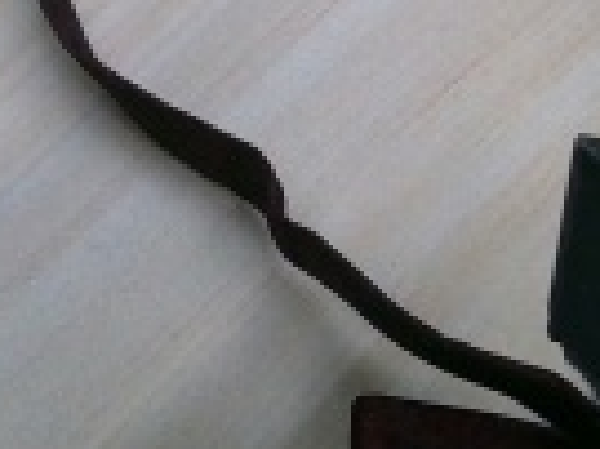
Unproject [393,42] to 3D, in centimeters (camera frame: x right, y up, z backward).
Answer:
(1.6, 3.2, -16.9)

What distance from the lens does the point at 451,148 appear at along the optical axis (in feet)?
0.532

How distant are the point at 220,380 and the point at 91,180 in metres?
0.039

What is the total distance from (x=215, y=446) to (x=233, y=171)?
43mm

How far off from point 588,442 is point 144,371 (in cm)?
6.1

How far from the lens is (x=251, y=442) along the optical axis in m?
0.142

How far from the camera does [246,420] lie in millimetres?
143

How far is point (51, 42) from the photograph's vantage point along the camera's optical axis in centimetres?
16.4

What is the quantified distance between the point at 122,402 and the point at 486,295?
5.7cm

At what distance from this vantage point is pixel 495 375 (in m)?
0.145

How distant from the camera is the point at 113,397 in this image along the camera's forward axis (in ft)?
0.466

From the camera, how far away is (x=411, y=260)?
0.506ft

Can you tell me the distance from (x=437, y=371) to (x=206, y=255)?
0.126ft

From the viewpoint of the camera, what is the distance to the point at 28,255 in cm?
14.9

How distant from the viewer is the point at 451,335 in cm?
15.0

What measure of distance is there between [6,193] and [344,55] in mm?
62

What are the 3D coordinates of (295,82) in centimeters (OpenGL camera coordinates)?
(-0.1, 2.4, -16.5)

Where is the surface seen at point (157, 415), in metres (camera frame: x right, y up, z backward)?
(-0.021, -0.028, -0.142)
